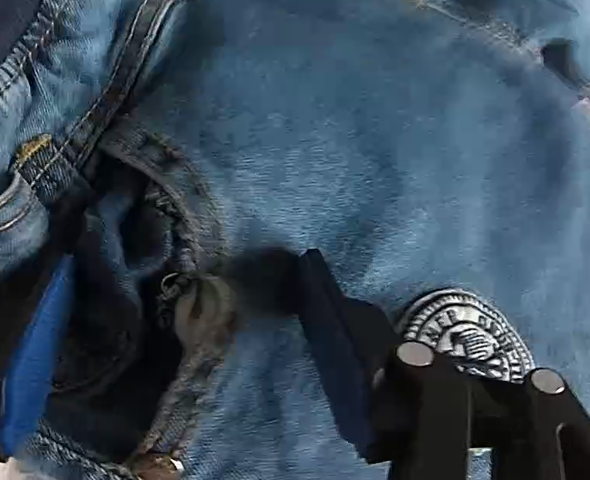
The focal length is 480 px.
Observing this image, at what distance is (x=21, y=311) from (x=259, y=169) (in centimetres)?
6.3

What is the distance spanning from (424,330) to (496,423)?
43 millimetres

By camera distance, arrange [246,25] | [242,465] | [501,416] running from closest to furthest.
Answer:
[501,416] → [242,465] → [246,25]

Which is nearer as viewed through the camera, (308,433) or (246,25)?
(308,433)

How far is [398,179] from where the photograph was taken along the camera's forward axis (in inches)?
4.86

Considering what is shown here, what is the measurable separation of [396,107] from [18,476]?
138mm

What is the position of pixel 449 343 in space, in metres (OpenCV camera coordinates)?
(0.041, 0.028, 0.119)

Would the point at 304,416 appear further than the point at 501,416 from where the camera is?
Yes

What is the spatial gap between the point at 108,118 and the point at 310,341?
0.077m

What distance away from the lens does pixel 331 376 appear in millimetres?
94

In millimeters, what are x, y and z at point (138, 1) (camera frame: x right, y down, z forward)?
(-45, -71, 124)

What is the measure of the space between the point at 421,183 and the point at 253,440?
0.077 metres

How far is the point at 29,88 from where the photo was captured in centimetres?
10.7

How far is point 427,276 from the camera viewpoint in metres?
0.122

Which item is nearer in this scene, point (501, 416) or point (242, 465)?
point (501, 416)

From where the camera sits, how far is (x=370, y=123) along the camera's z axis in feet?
0.410

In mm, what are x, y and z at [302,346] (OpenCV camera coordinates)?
(3, 25, 111)

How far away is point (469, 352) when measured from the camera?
120 millimetres

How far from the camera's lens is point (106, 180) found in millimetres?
111

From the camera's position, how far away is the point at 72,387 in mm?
98

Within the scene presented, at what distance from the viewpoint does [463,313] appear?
0.123m

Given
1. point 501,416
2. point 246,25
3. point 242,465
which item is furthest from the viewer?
point 246,25

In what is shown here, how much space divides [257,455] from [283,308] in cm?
3.5
